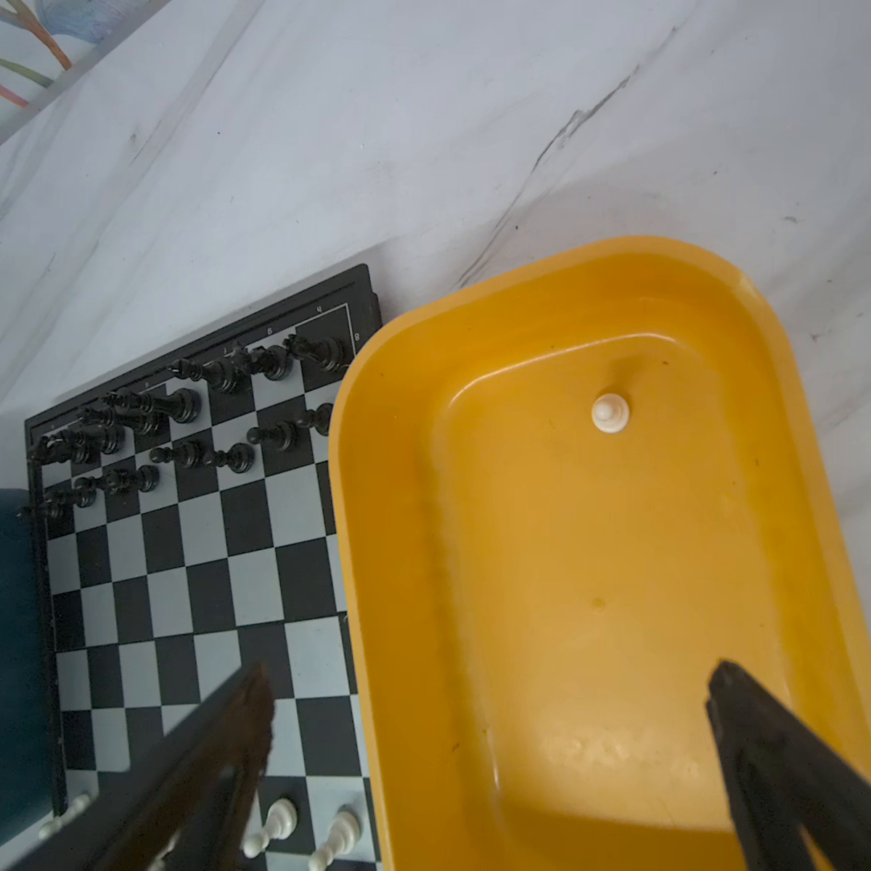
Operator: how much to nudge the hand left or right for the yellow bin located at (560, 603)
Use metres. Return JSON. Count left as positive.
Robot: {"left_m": -0.035}
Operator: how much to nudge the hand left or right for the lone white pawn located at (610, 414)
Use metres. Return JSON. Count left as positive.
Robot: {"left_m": -0.053}
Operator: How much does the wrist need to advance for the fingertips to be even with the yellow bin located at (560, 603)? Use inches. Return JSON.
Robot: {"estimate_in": 3.7}
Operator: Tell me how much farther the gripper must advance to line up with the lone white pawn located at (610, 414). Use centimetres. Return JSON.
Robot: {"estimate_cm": 11.5}
